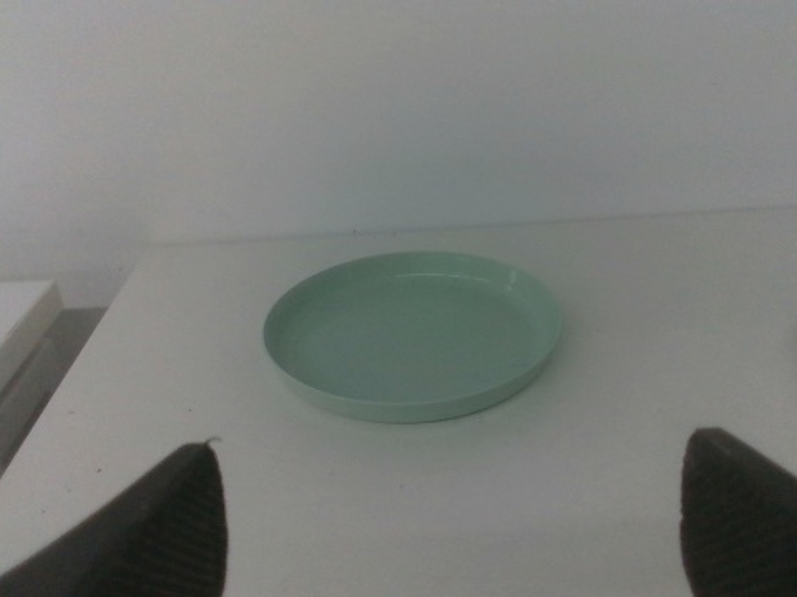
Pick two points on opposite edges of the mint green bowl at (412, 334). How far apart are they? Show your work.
Real span ≈ 17.9 cm
Edges: (264, 337), (558, 337)
Apparent span = 558 − 264 = 294 px
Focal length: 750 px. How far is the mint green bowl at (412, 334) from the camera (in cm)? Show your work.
Distance = focal length × real span ÷ apparent span = 750 × 17.9 ÷ 294 = 45.7 cm
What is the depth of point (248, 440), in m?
0.400
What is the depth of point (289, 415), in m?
0.417
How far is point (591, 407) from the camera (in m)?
0.412
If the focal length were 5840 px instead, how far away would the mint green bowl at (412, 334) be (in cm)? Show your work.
Distance = focal length × real span ÷ apparent span = 5840 × 17.9 ÷ 294 = 355.6 cm
